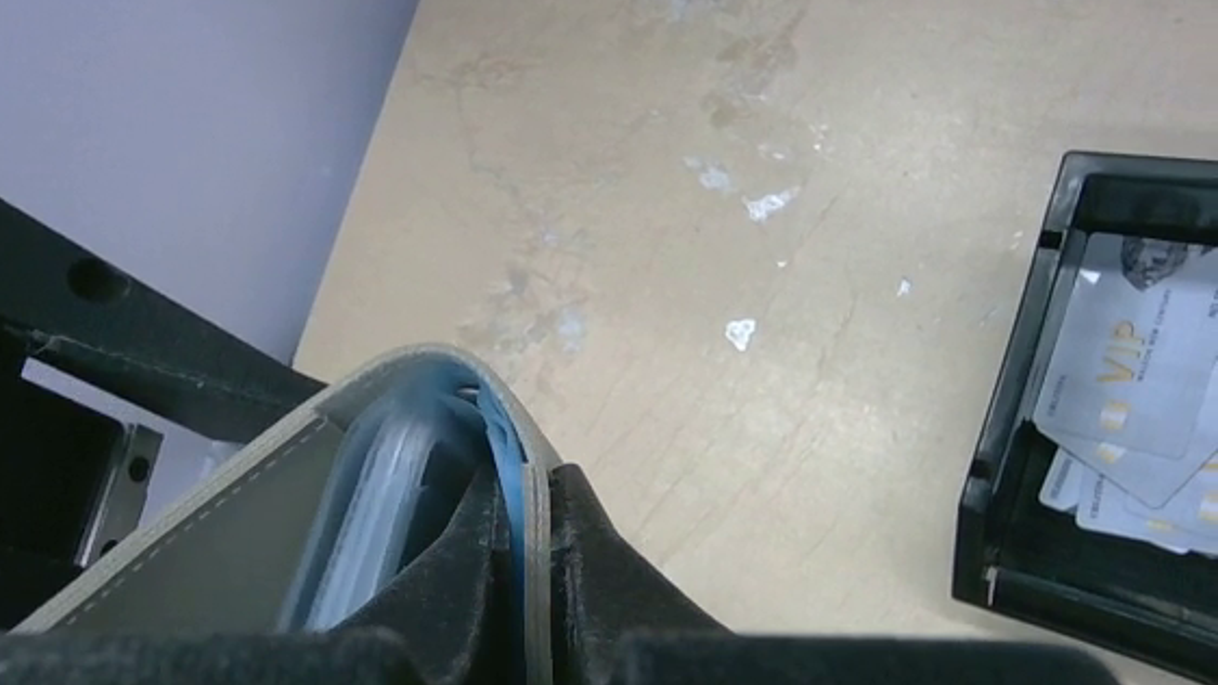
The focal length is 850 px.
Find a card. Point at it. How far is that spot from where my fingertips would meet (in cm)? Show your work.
Where the fingertips would meet: pixel (532, 483), depth ≈ 15.0 cm
Card: pixel (1134, 358), depth ≈ 34.2 cm
Forward = object depth - fingertip depth = 34.2 - 15.0 = 19.2 cm
Right of the fingertips ≈ 24.4 cm
Down from the fingertips ≈ -3.0 cm
Total distance = √(forward² + right² + down²) = √(19.2² + 24.4² + (-3.0)²) = 31.2 cm
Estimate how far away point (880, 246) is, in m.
0.424
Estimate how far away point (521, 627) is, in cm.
8.9
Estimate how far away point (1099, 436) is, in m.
0.344
